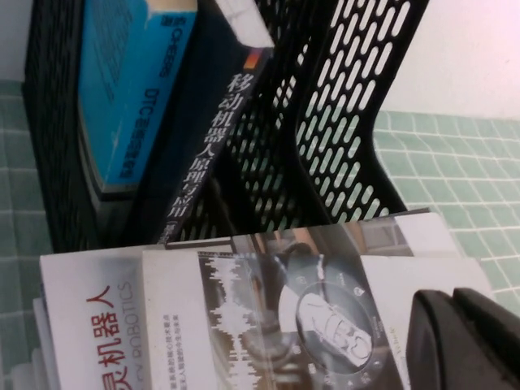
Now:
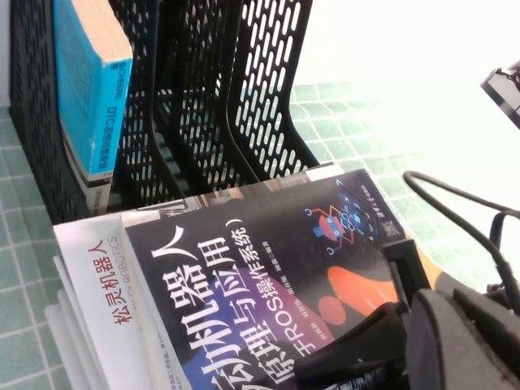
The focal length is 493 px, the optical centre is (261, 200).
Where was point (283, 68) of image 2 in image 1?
[372, 82]
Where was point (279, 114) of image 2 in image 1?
[358, 138]
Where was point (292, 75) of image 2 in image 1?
[384, 91]
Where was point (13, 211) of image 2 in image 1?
[1, 214]
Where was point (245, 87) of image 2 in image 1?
[315, 100]
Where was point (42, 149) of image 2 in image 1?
[51, 139]
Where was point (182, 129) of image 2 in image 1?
[231, 140]
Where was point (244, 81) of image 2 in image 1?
[315, 93]
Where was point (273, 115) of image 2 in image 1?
[348, 139]
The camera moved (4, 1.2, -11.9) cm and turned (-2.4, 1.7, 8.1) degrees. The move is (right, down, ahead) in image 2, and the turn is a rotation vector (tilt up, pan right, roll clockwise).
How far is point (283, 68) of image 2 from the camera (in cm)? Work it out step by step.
Same point in image 1: (372, 82)
Lens distortion: small
Corrected for the turn = (372, 82) rotated by (2.4, -1.7, -8.1) degrees = (339, 47)
Shift in x = 339 - 283 = 56 px
Pixels from centre = 339 - 261 = 78 px
Depth = (focal length · move right - pixels from centre · move ahead) / shift = (493 · 4 - 78 · (-11.9)) / 56 = (1972 - (-928.2)) / 56 = 2900.2 / 56 = 51.8 cm
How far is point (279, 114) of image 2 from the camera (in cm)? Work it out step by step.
Same point in image 1: (358, 138)
Lens distortion: small
Corrected for the turn = (358, 138) rotated by (2.4, -1.7, -8.1) degrees = (332, 105)
Shift in x = 332 - 279 = 53 px
Pixels from centre = 332 - 261 = 71 px
Depth = (focal length · move right - pixels from centre · move ahead) / shift = (493 · 4 - 71 · (-11.9)) / 53 = (1972 - (-844.9)) / 53 = 2816.9 / 53 = 53.1 cm
